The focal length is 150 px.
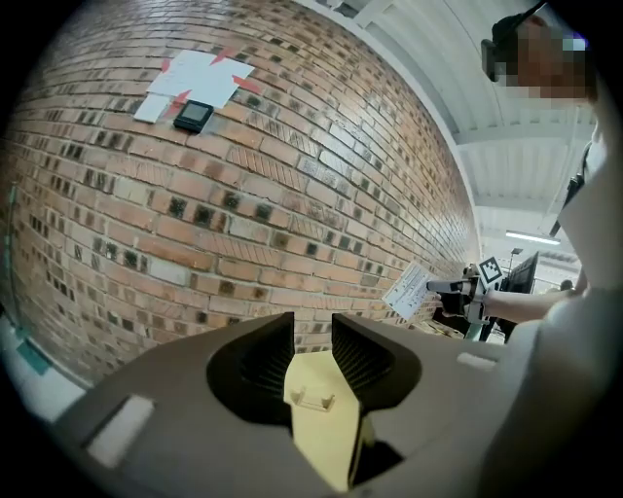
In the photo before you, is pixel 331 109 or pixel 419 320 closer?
pixel 331 109

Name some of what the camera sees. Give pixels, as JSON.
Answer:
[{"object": "holder", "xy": [313, 397]}]

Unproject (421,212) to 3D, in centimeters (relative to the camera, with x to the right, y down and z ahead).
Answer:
(66.6, -20.3, 76.6)

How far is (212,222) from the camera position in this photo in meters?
0.341

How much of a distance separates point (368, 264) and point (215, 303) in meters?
0.592

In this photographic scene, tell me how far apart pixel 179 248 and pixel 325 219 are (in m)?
0.444

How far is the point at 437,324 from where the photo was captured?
3.647ft

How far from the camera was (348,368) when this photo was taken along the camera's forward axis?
77 mm

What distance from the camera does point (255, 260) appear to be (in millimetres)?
410

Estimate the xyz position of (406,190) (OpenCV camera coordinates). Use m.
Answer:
(0.486, -0.290, 0.662)

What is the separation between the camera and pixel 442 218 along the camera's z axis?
0.942m

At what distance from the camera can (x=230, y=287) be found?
15.28 inches

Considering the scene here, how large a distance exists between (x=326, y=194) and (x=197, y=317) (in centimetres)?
57.1

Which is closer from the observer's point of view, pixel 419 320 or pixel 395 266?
pixel 395 266

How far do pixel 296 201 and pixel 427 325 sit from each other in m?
1.504

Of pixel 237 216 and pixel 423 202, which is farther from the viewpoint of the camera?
pixel 423 202

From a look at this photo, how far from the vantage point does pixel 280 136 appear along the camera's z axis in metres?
0.372

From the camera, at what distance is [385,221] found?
2.042 ft
